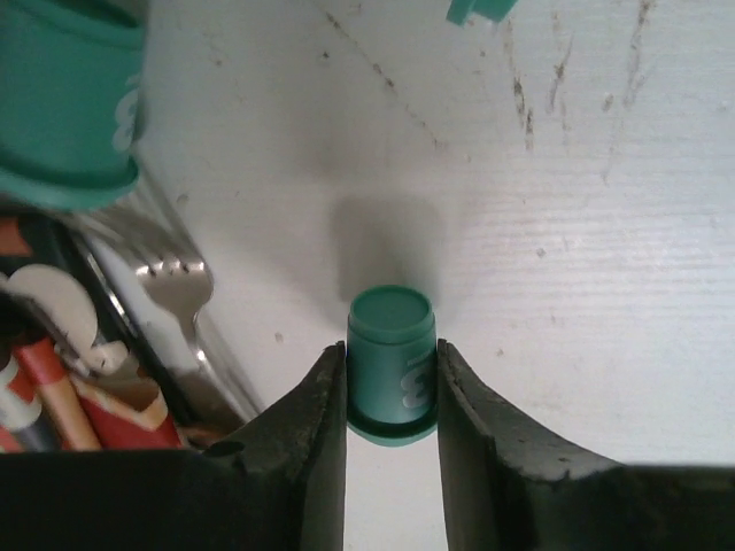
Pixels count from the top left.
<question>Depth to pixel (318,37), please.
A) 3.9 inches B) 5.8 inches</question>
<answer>A)</answer>
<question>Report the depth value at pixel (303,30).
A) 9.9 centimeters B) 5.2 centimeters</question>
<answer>A)</answer>
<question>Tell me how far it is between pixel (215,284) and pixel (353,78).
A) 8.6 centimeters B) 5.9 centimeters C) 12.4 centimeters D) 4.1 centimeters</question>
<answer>A)</answer>
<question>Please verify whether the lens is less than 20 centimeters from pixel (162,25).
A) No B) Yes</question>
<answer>B)</answer>
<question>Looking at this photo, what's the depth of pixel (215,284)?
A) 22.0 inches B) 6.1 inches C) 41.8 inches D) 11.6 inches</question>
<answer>B)</answer>
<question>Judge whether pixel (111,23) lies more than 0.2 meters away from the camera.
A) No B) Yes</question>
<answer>A)</answer>
